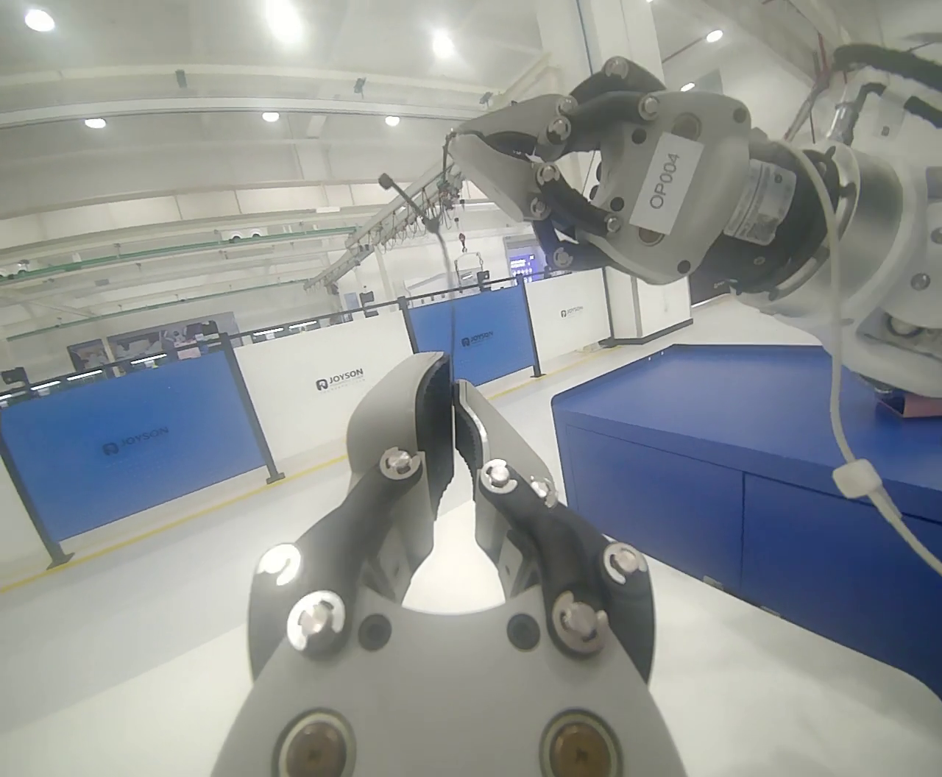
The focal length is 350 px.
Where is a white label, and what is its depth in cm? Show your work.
Pixel: (665, 187)
Edge pixels: (649, 229), (683, 138)
Size in pixels = sqrt((683 - 649)**2 + (229 - 138)**2) = 97 px
Actual size ~ 3.6 cm
Distance = focal length * actual size / size in pixels = 350 * 3.6 / 97 = 13.0 cm
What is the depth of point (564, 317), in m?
4.138
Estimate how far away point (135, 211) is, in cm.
410.2
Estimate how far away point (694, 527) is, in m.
0.451
